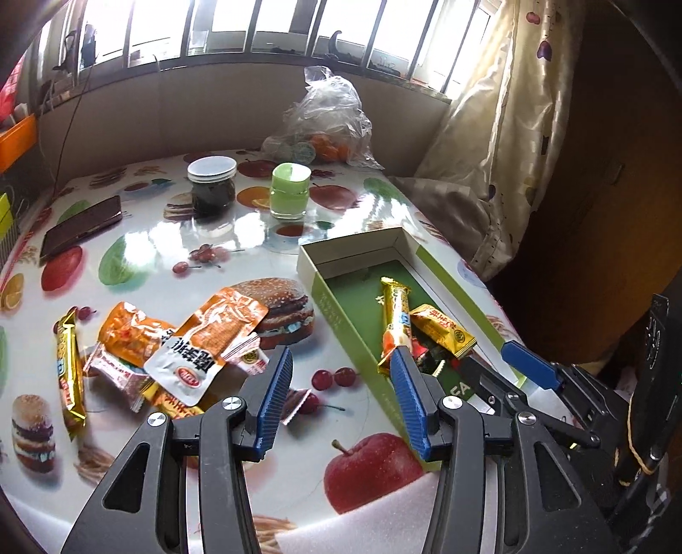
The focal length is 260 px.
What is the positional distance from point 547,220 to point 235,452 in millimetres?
904

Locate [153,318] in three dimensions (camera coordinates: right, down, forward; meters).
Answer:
(-0.180, 0.031, 0.208)

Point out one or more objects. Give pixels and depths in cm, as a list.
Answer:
- long gold bar [397, 320]: 23.2 cm
- fruit-print tabletop [213, 252]: 28.0 cm
- green box [337, 315]: 23.0 cm

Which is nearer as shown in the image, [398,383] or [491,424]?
[491,424]

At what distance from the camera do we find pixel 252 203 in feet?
1.17

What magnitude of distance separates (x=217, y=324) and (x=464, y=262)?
0.35 m

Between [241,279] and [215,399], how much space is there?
0.426ft

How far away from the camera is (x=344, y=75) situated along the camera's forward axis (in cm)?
47.0

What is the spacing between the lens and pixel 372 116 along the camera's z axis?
22.70 inches

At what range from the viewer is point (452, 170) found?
26.82 inches

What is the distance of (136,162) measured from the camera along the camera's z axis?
1.335 ft

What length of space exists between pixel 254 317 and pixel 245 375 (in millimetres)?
57

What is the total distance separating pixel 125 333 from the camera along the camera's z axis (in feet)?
0.59

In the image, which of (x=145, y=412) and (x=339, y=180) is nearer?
(x=145, y=412)

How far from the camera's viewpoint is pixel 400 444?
188 millimetres

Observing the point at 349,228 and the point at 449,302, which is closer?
the point at 449,302

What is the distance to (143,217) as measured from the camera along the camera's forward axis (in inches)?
11.45

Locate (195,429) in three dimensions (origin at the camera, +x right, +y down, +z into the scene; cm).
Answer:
(-4.7, 4.7, 6.7)
